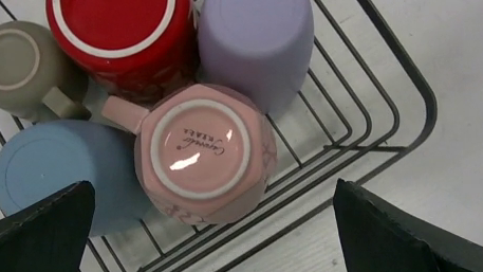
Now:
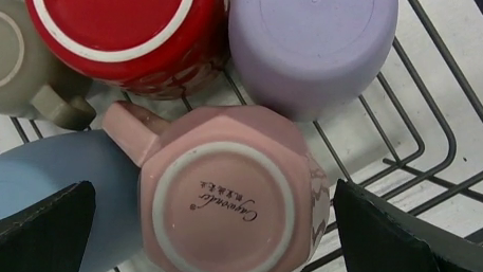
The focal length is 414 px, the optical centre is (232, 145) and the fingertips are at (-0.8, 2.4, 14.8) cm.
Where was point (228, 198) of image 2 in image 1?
[203, 139]
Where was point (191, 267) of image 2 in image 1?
[180, 189]
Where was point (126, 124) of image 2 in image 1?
[123, 105]
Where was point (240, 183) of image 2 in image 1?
[211, 129]
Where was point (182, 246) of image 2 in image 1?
[173, 175]
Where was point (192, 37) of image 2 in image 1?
[172, 42]
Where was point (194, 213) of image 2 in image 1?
[180, 152]
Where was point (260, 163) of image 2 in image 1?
[225, 113]
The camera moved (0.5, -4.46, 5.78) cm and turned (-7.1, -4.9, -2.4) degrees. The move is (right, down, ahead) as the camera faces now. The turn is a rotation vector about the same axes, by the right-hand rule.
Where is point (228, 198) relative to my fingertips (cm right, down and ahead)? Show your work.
In image 1: (203, 139)
Lens distortion: small
Without the rotation = (203, 139) rotated by (7.1, 4.9, 2.4) degrees = (240, 87)
Shift in y = 87 - 198 = -111 px
Pixels from centre = 87 - 145 = -58 px
Depth = (focal length × move down - pixels from centre × move ahead) / shift = (414 × (-4.46) - (-58) × 5.78) / (-111) = (-1846.44 - (-335.24)) / (-111) = -1511.2 / (-111) = 13.6 cm
Right of the camera = (x - centre x) × depth / focal length = (228 - 232) × 13.6 / 414 = -0.1 cm
Down from the camera = (y - centre y) × depth / focal length = (198 - 145) × 13.6 / 414 = 1.7 cm
Offset = (right, down, depth) - fingertips = (-0.1, 1.7, 13.6) - (-0.8, 2.4, 14.8) = (0.7, -0.7, -1.2) cm
Would the fingertips close on that exact spot? maybe
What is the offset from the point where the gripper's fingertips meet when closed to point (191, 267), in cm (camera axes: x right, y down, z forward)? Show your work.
In image 1: (180, 189)
Lens distortion: small
Without the rotation = (180, 189) rotated by (7.1, 4.9, 2.4) degrees = (215, 136)
Shift in y = 136 - 267 = -131 px
Pixels from centre = 136 - 145 = -9 px
Depth = (focal length × move down - pixels from centre × move ahead) / shift = (414 × (-4.46) - (-9) × 5.78) / (-131) = (-1846.44 - (-52.02)) / (-131) = -1794.42 / (-131) = 13.7 cm
Right of the camera = (x - centre x) × depth / focal length = (191 - 232) × 13.7 / 414 = -1.4 cm
Down from the camera = (y - centre y) × depth / focal length = (267 - 145) × 13.7 / 414 = 4.0 cm
Offset = (right, down, depth) - fingertips = (-1.4, 4.0, 13.7) - (-0.8, 2.4, 14.8) = (-0.6, 1.6, -1.1) cm
Would the fingertips close on that exact spot? yes
